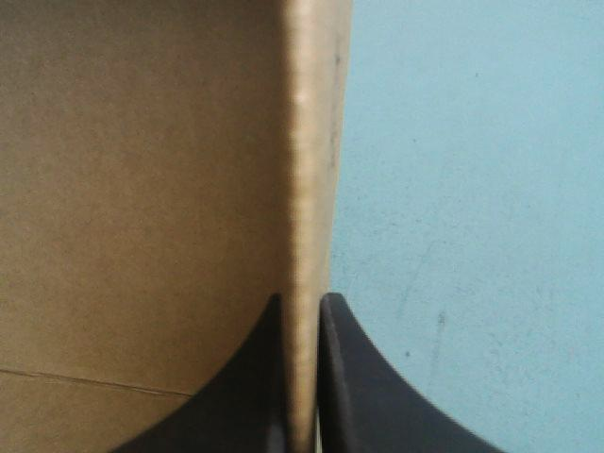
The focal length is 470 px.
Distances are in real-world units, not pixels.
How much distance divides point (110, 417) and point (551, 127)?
1.312ft

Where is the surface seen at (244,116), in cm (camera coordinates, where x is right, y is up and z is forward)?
(-1.9, 3.0, 15.7)

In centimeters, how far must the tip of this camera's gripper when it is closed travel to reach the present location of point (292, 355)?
3.1

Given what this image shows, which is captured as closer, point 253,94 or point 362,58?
point 253,94

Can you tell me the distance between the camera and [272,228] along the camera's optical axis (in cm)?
16.7

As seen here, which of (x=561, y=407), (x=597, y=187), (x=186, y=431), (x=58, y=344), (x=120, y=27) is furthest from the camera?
(x=597, y=187)

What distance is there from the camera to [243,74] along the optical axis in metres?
0.154

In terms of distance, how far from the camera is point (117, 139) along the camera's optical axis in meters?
0.164

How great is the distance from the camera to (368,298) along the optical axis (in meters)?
0.355

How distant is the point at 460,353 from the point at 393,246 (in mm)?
92

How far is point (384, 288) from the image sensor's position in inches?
14.12

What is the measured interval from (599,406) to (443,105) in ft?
0.862

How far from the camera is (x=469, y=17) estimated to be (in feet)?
1.436

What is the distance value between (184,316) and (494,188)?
11.78 inches

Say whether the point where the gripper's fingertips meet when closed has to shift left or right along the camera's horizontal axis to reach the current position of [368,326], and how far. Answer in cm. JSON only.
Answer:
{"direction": "right", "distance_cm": 4.9}

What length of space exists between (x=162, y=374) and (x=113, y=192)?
0.076 m

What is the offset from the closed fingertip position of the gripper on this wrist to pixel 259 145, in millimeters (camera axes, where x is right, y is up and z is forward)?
(-16, 52, 37)

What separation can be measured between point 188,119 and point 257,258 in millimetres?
55

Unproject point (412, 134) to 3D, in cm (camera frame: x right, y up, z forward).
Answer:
(9.6, 6.0, 39.8)

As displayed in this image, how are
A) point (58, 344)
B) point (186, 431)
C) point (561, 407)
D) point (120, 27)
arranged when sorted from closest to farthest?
1. point (186, 431)
2. point (120, 27)
3. point (58, 344)
4. point (561, 407)

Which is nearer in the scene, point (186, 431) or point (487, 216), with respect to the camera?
point (186, 431)

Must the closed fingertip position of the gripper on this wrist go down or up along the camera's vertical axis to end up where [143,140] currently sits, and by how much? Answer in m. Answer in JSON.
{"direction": "up", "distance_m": 0.055}

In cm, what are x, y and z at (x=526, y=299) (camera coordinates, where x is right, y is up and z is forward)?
(17.5, -7.4, 36.5)

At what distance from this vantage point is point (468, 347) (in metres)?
0.351

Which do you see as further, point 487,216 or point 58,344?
point 487,216

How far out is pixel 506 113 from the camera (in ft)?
1.349

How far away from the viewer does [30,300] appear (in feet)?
0.607
